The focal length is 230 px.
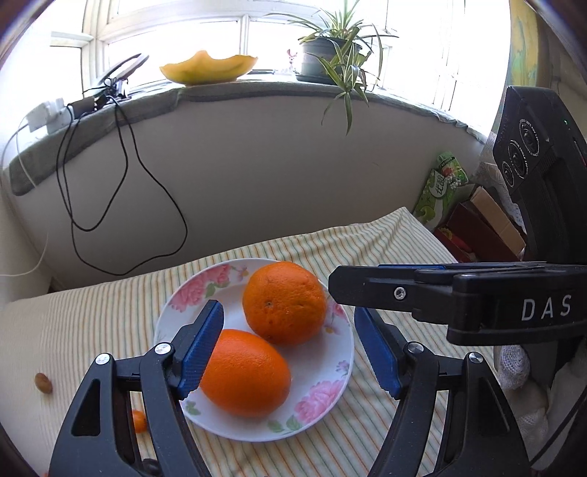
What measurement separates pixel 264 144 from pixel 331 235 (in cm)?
21.6

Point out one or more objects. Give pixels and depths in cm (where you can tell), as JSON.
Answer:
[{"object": "floral plate", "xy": [332, 367], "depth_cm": 16.9}, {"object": "striped cloth", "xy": [367, 252], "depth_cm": 29.7}, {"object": "small orange fruit", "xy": [138, 420]}]

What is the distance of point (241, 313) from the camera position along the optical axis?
21.7cm

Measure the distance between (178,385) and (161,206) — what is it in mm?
401

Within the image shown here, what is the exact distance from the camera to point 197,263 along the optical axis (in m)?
0.266

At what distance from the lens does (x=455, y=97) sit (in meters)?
1.176

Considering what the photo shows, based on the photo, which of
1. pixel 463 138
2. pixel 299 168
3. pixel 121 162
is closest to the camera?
pixel 121 162

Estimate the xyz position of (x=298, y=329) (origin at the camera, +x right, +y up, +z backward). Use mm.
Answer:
(7, -67, -168)

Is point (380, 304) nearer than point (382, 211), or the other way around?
point (380, 304)

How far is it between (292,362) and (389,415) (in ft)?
0.362

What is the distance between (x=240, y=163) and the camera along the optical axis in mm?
396

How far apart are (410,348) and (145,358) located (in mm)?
100

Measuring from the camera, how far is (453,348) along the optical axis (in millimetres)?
195

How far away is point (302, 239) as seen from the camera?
30.4 cm

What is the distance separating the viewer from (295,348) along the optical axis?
19.5cm

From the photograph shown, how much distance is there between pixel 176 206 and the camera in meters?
0.398

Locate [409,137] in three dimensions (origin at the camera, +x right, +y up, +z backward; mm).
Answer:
(325, 288, -500)

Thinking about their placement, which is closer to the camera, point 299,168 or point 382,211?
point 299,168
